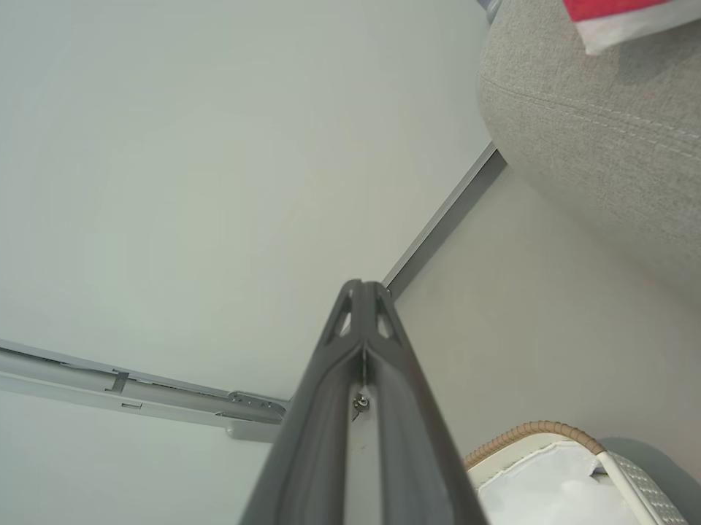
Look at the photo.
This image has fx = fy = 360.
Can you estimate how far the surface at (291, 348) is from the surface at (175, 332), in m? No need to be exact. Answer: 0.26 m
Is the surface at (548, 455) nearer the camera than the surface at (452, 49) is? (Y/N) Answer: Y
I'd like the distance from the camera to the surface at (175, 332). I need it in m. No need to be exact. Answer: 0.75 m
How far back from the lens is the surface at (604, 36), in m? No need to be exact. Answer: 0.16 m
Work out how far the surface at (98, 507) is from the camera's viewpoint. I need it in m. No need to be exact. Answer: 0.55 m
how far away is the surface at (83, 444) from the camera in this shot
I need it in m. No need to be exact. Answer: 0.60 m
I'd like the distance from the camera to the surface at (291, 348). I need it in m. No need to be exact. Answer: 0.85 m
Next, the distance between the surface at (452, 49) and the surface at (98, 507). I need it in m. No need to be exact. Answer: 0.92 m
